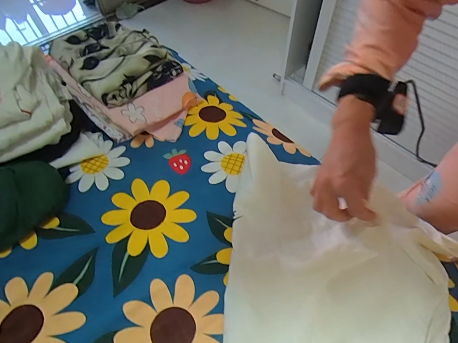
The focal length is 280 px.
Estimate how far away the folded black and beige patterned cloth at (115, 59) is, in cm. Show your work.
Edges: (48, 50), (182, 71)
Physical size ≈ 28.4 cm
Size in the image = √((182 - 48)² + (71 - 50)²) = 136 px
Distance from the camera = focal length × physical size / size in the image = 280 × 28.4 / 136 = 58.5 cm
